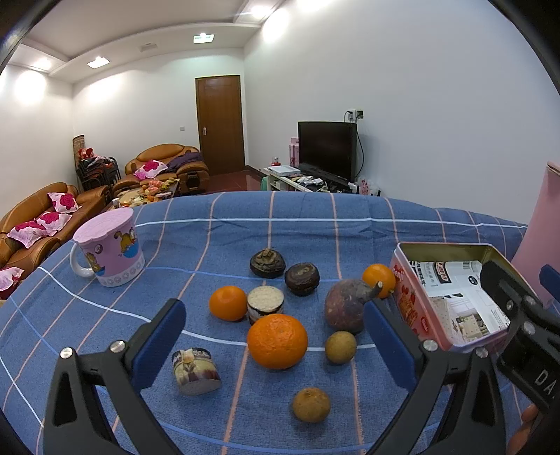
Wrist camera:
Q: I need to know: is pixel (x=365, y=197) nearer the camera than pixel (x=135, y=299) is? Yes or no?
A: No.
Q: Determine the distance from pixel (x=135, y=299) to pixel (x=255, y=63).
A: 401.4 centimeters or so.
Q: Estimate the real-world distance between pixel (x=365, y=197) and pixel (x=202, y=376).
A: Around 30.4 centimeters.
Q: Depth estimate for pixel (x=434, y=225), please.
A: Its depth is about 25.8 centimeters.
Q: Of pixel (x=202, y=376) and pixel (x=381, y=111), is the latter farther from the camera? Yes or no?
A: Yes.
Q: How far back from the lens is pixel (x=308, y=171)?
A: That's 189.9 centimeters.
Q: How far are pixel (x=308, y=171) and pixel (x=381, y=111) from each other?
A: Estimated: 89.7 centimeters.
